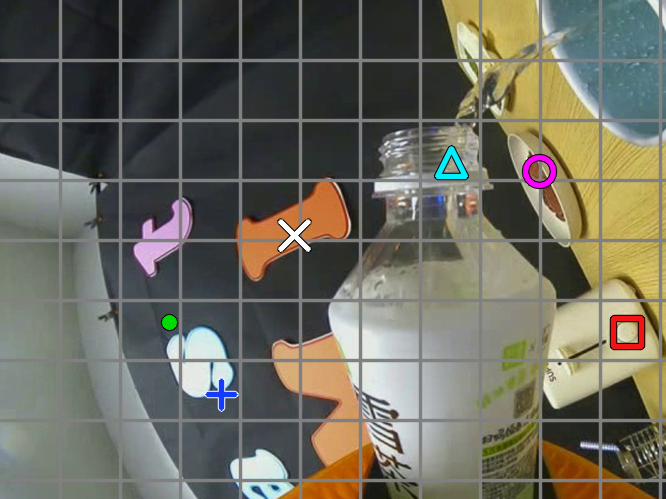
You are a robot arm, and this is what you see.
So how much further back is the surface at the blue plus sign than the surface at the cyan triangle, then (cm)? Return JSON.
{"value_cm": 85.3}
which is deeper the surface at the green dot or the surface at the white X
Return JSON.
{"value": "surface at the green dot"}
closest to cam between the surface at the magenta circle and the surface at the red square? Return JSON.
{"value": "surface at the red square"}
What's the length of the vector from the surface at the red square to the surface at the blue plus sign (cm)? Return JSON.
{"value_cm": 91.4}
